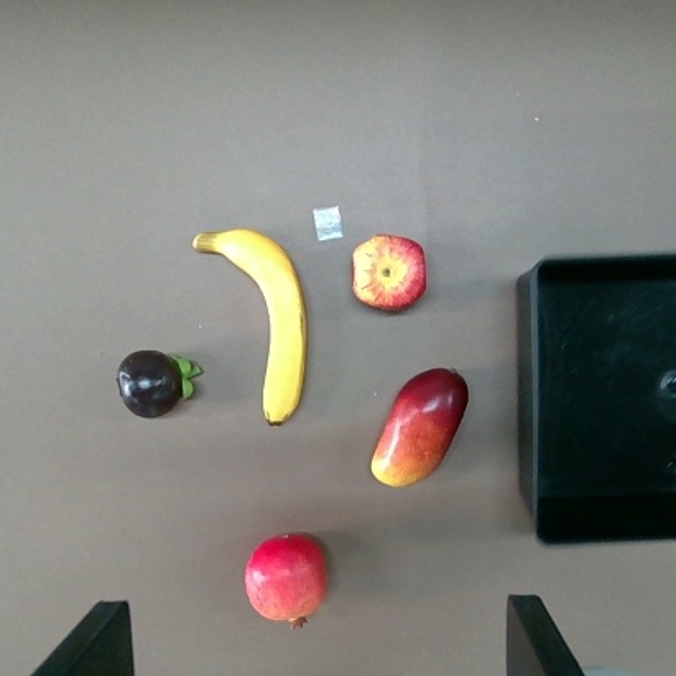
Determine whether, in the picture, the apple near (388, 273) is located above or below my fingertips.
above

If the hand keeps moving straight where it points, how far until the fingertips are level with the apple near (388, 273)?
398 millimeters

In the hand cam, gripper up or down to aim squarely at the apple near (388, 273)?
up

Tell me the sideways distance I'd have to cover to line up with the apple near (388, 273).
31 millimeters to the right

